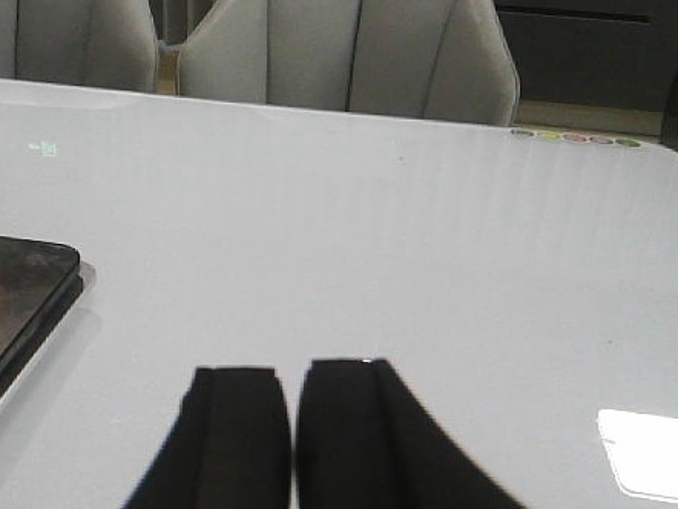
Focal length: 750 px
The distance between the camera and the spot at pixel x=295, y=267 comes out to 540 millimetres.
The distance from the camera to the spot at pixel x=212, y=334 is 455 millimetres.
The spot at pixel x=212, y=334 and the spot at pixel x=230, y=2 sit about 756 millimetres from each other.
Depth-wise, of the spot at pixel x=190, y=436 and the spot at pixel x=468, y=267, the nearer is the spot at pixel x=190, y=436.
Of the spot at pixel x=375, y=187 and the spot at pixel x=425, y=368, the lower depth value goes to the spot at pixel x=425, y=368.
The distance from the camera to the spot at pixel x=230, y=2 is 1079 millimetres.
The spot at pixel x=425, y=368 and the spot at pixel x=190, y=436 are 364 millimetres apart.
